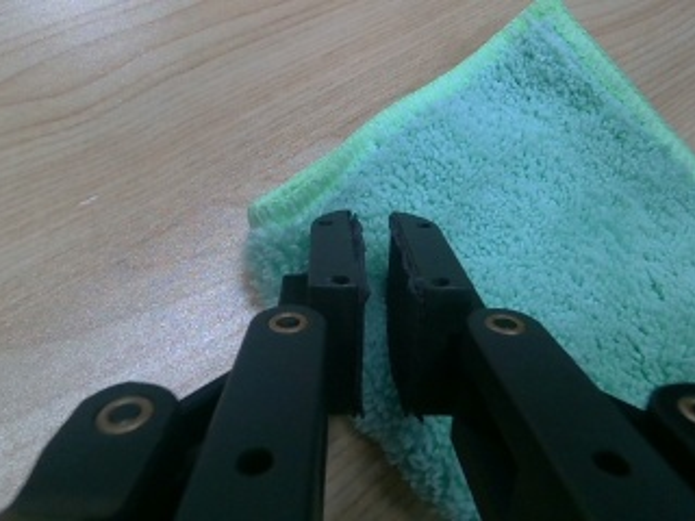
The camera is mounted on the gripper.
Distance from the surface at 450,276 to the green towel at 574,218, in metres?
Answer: 0.059 metres
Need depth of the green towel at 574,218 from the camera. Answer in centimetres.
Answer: 12.1 centimetres
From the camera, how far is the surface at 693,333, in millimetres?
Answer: 112 millimetres
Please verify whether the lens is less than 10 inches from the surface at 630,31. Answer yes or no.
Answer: Yes
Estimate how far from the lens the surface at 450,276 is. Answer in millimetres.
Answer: 80 millimetres
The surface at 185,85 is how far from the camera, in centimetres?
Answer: 12.4 centimetres
